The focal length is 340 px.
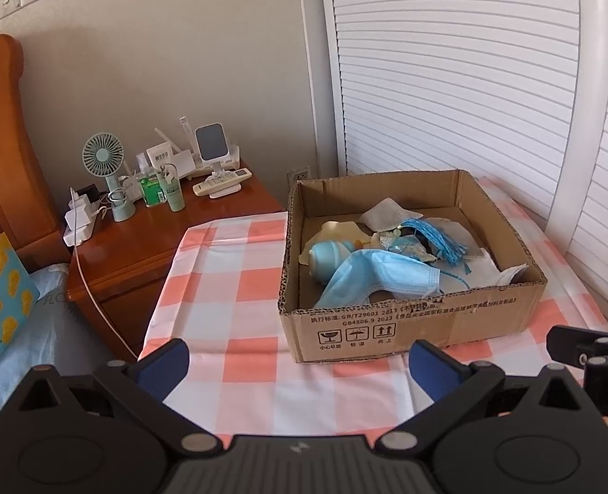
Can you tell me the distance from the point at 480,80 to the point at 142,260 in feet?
2.280

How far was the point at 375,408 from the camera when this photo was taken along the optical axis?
273 millimetres

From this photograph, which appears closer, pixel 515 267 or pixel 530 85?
pixel 515 267

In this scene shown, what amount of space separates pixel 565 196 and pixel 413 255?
0.279 meters

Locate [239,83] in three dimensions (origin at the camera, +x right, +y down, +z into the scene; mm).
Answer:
(-181, -465, 873)

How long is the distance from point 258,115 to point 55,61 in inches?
24.37

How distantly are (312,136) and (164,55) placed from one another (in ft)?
1.724

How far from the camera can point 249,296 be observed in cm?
40.5

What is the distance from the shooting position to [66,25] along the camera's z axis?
56.6 cm

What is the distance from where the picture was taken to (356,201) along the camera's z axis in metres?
0.485

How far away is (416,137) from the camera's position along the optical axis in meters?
0.723

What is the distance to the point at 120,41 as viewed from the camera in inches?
26.18

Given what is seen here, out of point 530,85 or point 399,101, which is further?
point 399,101

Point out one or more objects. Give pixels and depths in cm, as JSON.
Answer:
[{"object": "wooden nightstand", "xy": [157, 234], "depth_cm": 64.7}]

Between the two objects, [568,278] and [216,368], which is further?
[568,278]

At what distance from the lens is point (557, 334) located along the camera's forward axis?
131 mm

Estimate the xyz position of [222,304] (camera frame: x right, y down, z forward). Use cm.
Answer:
(-9.8, 6.9, 39.6)

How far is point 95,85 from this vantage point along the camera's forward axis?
69.6 centimetres
